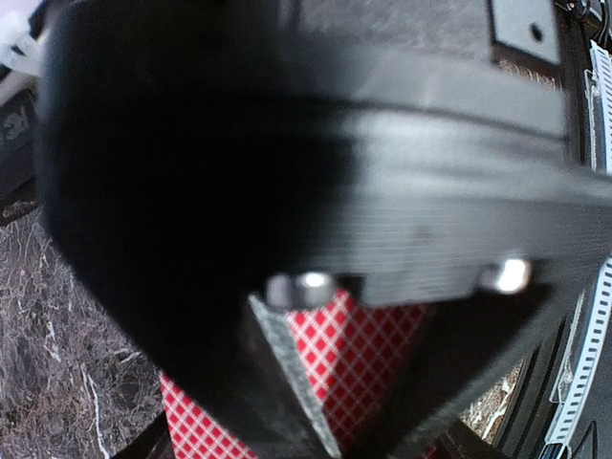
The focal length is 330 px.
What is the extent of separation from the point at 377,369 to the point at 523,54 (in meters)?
0.063

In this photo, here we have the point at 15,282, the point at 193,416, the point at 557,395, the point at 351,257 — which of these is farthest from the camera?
the point at 15,282

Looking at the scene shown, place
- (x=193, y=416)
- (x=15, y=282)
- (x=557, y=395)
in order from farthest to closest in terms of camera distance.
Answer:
(x=15, y=282), (x=557, y=395), (x=193, y=416)

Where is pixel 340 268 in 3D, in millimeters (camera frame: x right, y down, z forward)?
(4, 4, 33)

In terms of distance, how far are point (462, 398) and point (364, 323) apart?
0.081 feet

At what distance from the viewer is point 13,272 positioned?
27.1 centimetres

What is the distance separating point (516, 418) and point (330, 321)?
1.114ft

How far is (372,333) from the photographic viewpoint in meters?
0.062

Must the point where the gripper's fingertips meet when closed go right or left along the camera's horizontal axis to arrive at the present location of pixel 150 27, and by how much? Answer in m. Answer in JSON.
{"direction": "left", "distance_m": 0.018}

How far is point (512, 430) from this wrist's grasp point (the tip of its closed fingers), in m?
0.313

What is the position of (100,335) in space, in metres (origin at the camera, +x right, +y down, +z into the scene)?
(-0.188, 0.100, 0.265)

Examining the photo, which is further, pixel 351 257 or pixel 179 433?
pixel 179 433

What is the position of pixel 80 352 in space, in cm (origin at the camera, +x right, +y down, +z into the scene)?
(-21.7, 12.2, 26.4)

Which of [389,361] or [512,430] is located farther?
[512,430]

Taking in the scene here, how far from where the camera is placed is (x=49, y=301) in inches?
10.55

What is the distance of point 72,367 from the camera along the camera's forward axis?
10.34 inches

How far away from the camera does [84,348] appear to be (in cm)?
26.4

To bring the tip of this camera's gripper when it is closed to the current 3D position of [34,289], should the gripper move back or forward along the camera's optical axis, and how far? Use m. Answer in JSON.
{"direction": "forward", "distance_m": 0.177}

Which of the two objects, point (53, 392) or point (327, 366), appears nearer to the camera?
point (327, 366)

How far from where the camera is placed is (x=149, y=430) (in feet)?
0.210

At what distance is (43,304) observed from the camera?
26.8 cm

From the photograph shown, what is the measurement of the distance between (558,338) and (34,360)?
1.857 feet

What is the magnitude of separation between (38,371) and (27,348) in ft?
0.095

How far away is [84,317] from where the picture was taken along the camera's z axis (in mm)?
266

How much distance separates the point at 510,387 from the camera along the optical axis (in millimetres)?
252

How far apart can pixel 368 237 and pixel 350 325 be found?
3.5 centimetres

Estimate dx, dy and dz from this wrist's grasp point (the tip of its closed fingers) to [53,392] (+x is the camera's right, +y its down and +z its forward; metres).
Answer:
(-0.272, 0.124, 0.168)
